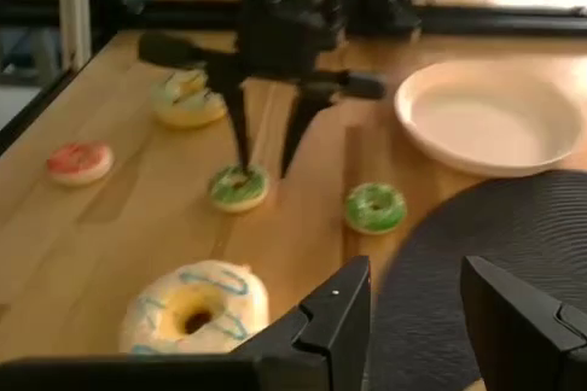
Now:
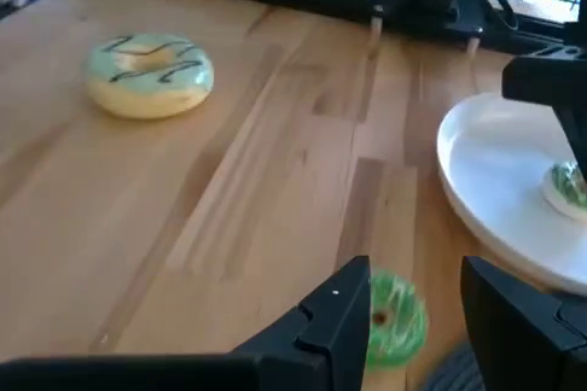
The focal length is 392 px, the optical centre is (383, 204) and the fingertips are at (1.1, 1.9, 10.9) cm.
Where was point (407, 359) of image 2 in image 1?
[394, 223]
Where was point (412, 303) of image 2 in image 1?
[393, 194]
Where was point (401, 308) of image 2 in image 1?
[386, 198]
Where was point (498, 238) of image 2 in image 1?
[452, 154]
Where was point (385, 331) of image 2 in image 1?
[379, 211]
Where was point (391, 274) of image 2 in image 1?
[377, 183]
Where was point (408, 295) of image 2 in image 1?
[390, 190]
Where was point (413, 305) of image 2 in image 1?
[394, 196]
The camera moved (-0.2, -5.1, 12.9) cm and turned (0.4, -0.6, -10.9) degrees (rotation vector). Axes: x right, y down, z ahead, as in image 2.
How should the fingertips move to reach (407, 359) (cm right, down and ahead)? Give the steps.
Match in image 1: (394, 223)
Lens distortion: small
With the camera's turn undone = (394, 223) rotated by (-0.4, 0.6, 10.9) degrees = (394, 228)
Disparity in y = 228 - 359 = -131 px
Pixels from centre = 228 - 204 = 24 px
Depth = (focal length × move down - pixels from centre × move ahead) / disparity = (392 × (-5.1) - 24 × 12.9) / (-131) = (-1999.2 - 309.6) / (-131) = -2308.8 / (-131) = 17.6 cm
Right of the camera = (x - centre x) × depth / focal length = (407 - 383) × 17.6 / 392 = 1.1 cm
Down from the camera = (y - centre y) × depth / focal length = (359 - 204) × 17.6 / 392 = 7.0 cm
Offset = (right, down, depth) - fingertips = (1.1, 7.0, 17.6) - (1.1, 1.9, 10.9) = (0.0, 5.1, 6.7) cm
If I closed now, would that point be between the fingertips? no
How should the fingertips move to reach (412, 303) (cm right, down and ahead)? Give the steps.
Match in image 1: (393, 194)
Lens distortion: small
With the camera's turn undone = (393, 194) rotated by (-0.4, 0.6, 10.9) degrees = (399, 199)
Disparity in y = 199 - 303 = -104 px
Pixels from centre = 199 - 204 = -5 px
Depth = (focal length × move down - pixels from centre × move ahead) / disparity = (392 × (-5.1) - (-5) × 12.9) / (-104) = (-1999.2 - (-64.5)) / (-104) = -1934.7 / (-104) = 18.6 cm
Right of the camera = (x - centre x) × depth / focal length = (412 - 383) × 18.6 / 392 = 1.4 cm
Down from the camera = (y - centre y) × depth / focal length = (303 - 204) × 18.6 / 392 = 4.7 cm
Offset = (right, down, depth) - fingertips = (1.4, 4.7, 18.6) - (1.1, 1.9, 10.9) = (0.3, 2.8, 7.7) cm
If I closed now, would that point be between the fingertips? no
